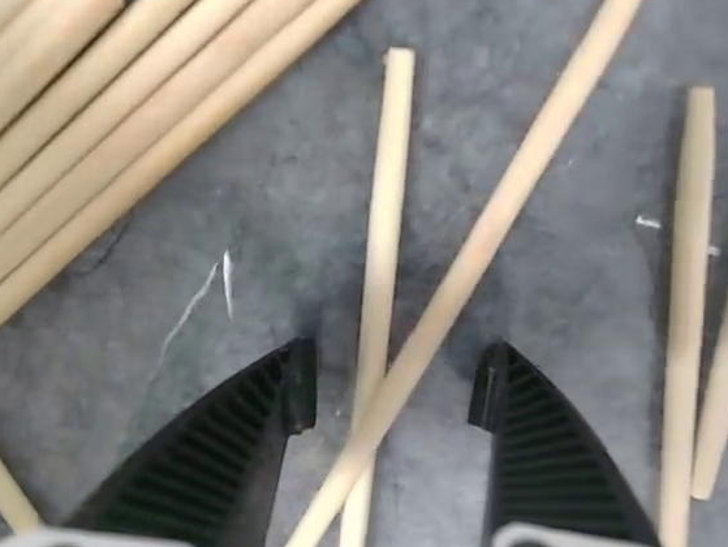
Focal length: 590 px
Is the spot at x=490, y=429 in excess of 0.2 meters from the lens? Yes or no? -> no
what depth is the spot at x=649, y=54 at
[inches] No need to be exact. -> 4 inches
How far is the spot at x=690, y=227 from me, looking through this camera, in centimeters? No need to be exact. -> 11 centimeters
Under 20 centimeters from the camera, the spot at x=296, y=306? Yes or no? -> yes
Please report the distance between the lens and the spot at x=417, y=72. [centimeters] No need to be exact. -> 10 centimeters
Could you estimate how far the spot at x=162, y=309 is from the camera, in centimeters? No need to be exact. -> 12 centimeters
